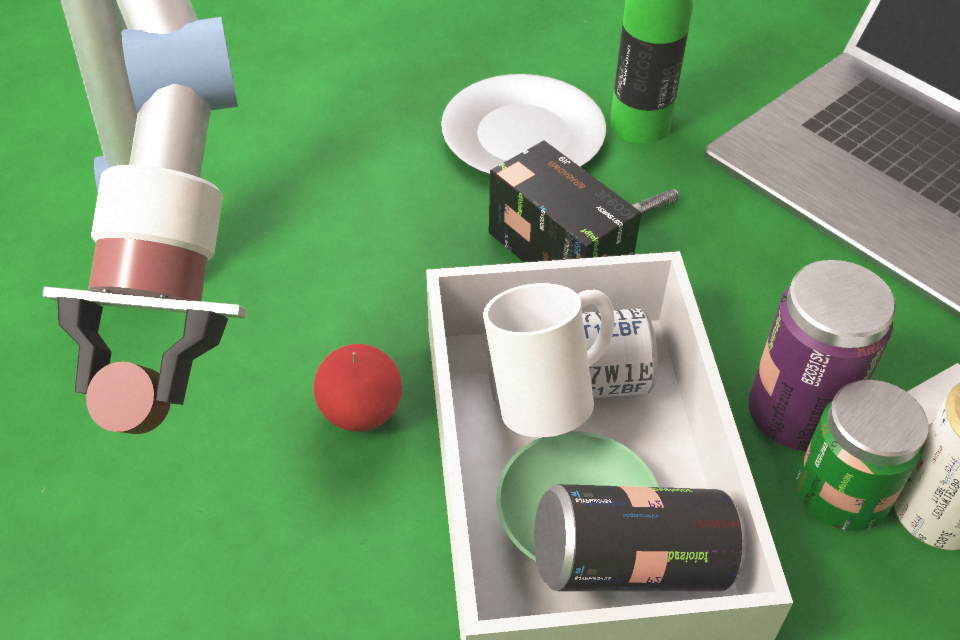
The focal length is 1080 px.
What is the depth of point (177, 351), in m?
0.609
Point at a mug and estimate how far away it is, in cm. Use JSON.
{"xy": [546, 358], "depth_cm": 71.1}
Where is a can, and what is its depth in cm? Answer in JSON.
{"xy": [638, 539], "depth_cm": 66.1}
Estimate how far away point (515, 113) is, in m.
1.075
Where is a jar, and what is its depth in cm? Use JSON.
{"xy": [819, 347], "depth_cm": 73.2}
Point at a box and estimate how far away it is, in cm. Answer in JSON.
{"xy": [557, 209], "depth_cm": 88.1}
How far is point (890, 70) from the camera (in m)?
1.109
